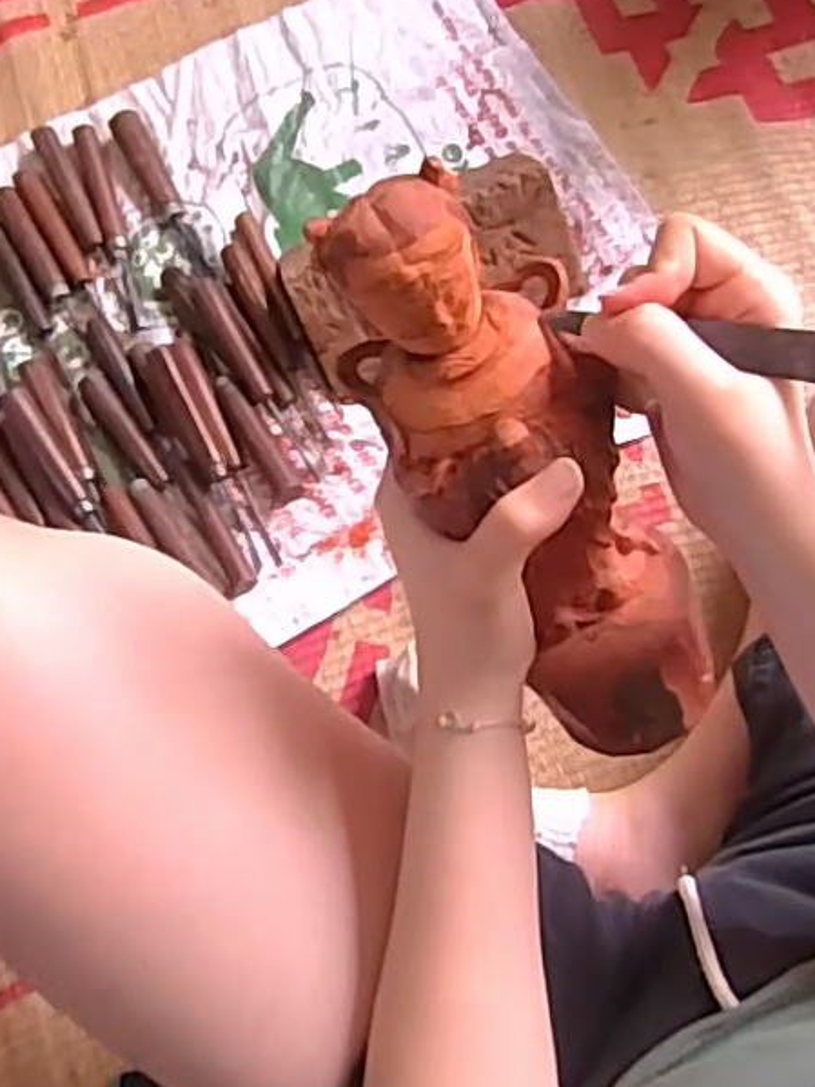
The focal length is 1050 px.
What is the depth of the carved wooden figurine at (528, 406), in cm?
38.3
